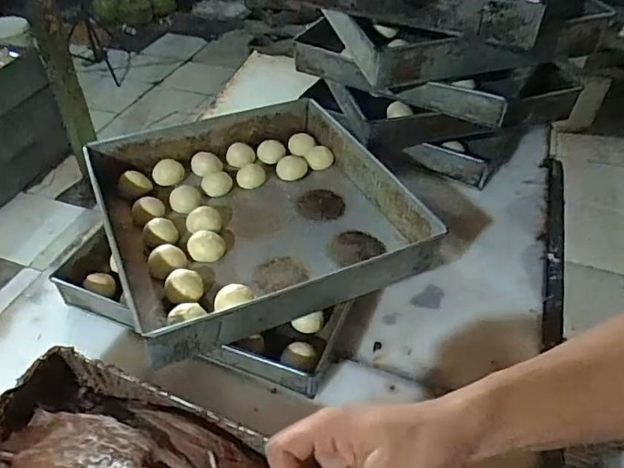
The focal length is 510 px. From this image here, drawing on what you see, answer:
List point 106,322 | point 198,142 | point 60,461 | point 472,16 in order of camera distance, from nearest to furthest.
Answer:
point 60,461, point 106,322, point 472,16, point 198,142

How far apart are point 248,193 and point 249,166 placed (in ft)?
0.172

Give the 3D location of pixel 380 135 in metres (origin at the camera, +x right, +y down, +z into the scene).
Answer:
(0.121, -0.176, 0.914)

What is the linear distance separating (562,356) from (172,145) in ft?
2.237

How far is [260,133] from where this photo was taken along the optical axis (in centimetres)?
93.6

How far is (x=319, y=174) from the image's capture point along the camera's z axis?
2.907 ft

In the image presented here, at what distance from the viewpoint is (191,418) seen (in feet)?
1.763

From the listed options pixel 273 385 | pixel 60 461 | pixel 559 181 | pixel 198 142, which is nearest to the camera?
pixel 60 461

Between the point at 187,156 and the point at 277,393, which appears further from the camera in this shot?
the point at 187,156

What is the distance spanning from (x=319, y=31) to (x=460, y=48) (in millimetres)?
349

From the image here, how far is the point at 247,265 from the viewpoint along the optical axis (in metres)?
0.717

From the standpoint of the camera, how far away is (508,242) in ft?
2.844

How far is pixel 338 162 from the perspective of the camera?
89.5 cm

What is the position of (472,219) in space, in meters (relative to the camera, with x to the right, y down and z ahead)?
(0.283, -0.026, 0.917)

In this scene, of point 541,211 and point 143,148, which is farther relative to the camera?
point 541,211

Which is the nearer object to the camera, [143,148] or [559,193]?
[143,148]

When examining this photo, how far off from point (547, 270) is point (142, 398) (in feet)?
2.070

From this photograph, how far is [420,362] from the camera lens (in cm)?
69.2

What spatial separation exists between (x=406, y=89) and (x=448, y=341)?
0.428m

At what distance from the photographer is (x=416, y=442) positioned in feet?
1.103

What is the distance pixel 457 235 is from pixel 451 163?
147 millimetres

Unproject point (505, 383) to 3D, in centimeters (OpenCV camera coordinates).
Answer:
(13.7, 10.7, 37.1)

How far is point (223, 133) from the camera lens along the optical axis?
0.902 m
